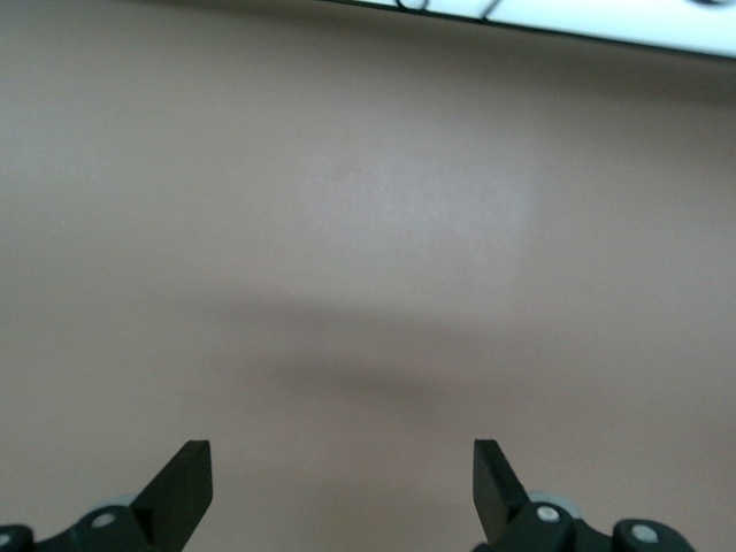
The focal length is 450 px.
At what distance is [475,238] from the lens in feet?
1.72

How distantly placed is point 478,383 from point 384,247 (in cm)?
19.9

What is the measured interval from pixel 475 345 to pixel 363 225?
0.640 feet

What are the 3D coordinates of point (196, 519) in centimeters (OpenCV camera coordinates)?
(-5.5, 7.4, 13.8)

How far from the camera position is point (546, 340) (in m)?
0.53

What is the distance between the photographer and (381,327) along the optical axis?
53.5 cm

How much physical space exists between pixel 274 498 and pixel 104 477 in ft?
0.71

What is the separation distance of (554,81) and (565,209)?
148 millimetres

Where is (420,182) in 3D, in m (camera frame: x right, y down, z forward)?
(0.057, -0.115, 0.519)

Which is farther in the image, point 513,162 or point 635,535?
point 513,162

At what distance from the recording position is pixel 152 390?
54.9 centimetres

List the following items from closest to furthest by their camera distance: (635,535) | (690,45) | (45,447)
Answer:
(635,535), (690,45), (45,447)

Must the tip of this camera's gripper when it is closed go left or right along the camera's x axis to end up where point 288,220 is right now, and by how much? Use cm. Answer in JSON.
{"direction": "left", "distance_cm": 8.8}

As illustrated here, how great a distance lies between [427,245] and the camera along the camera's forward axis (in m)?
0.53

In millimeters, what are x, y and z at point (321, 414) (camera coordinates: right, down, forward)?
(-62, 164, 546)

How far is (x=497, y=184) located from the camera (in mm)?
516

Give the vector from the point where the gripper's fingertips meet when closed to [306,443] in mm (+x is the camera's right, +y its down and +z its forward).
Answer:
(-70, 139, 386)

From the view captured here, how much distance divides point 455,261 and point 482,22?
0.27 m

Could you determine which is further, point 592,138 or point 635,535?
point 592,138

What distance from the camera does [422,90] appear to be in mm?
514

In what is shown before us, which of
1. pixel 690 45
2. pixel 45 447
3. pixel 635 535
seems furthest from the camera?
pixel 45 447

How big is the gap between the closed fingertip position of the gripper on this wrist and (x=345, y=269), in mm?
375

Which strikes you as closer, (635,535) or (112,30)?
(635,535)

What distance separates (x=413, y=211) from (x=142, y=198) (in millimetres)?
324

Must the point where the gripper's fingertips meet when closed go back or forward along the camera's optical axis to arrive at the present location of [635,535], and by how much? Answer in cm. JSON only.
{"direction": "back", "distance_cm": 6.9}

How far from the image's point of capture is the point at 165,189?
528mm

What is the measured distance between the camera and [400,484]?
551 millimetres
